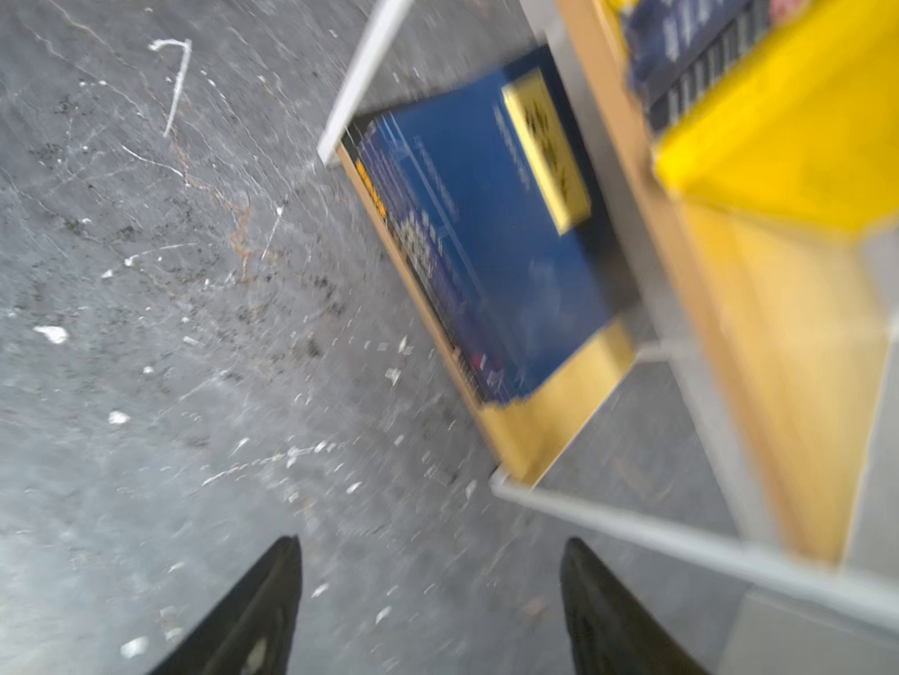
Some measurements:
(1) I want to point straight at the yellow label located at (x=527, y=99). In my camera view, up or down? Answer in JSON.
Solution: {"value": "up"}
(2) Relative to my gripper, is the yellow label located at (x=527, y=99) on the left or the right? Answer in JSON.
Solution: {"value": "right"}
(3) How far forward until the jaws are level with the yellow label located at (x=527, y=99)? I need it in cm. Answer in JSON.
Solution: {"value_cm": 23}
